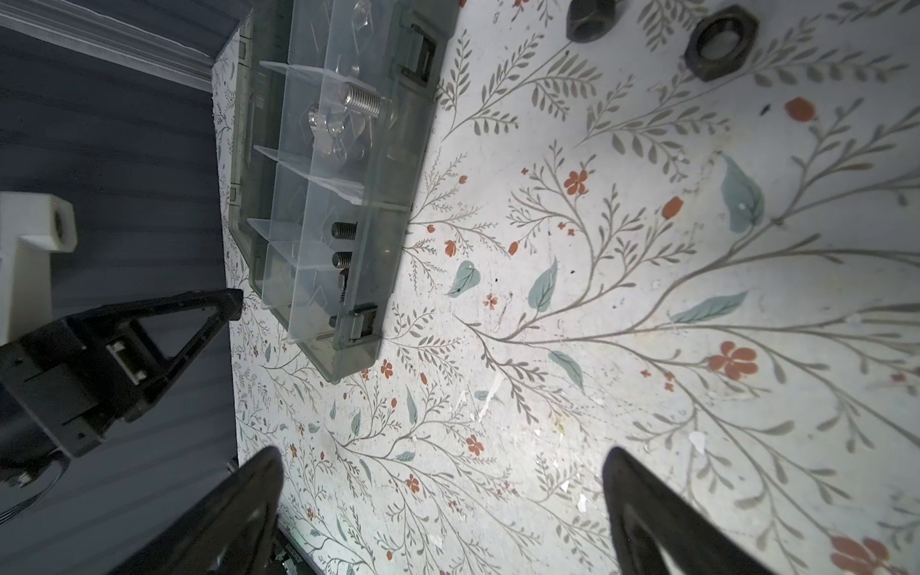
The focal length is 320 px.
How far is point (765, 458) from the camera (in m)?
0.136
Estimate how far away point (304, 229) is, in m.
0.268
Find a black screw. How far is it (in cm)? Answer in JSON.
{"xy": [343, 230], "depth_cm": 27.6}
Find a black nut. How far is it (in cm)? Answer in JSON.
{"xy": [733, 20], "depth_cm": 12.7}
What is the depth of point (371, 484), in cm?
33.0
